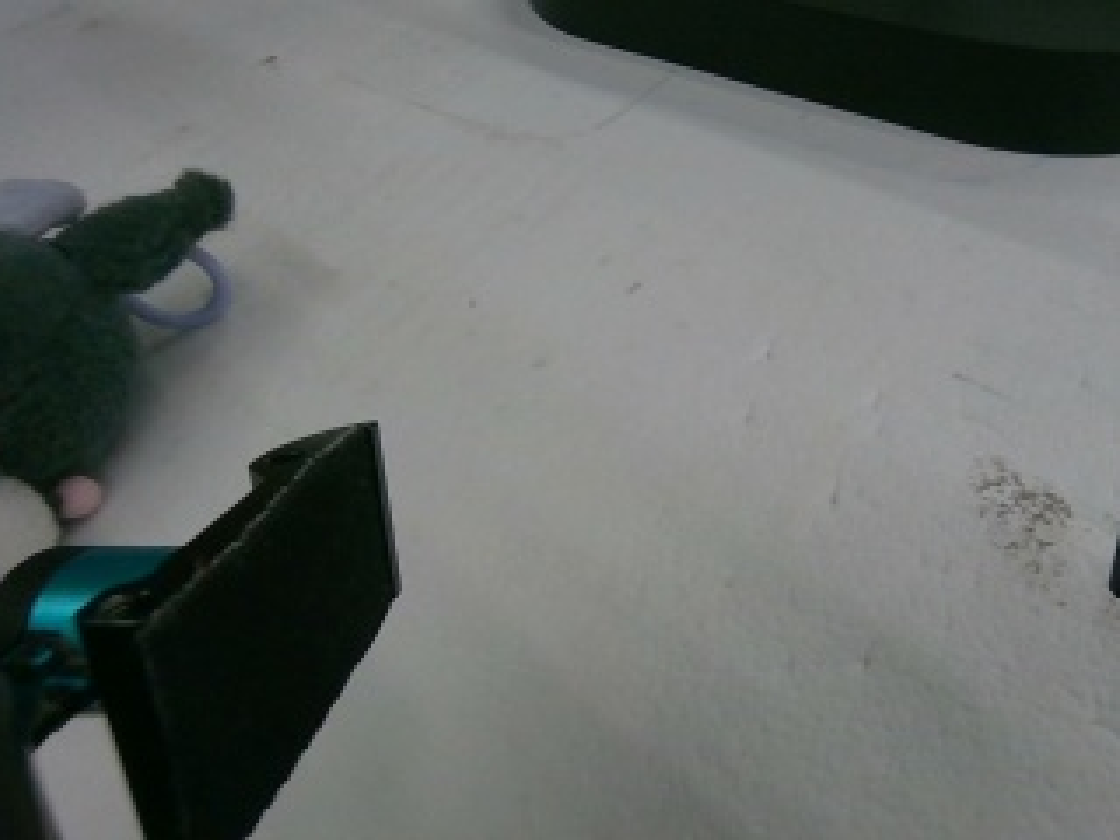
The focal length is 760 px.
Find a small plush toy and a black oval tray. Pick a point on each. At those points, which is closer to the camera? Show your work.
Small plush toy: at (29, 292), depth ≈ 15.8 cm
Black oval tray: at (1065, 78), depth ≈ 19.5 cm
Comparison: 15.8 < 19.5
Answer: small plush toy
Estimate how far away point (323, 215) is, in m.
0.238
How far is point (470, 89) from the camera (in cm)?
27.5
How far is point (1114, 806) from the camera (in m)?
0.116
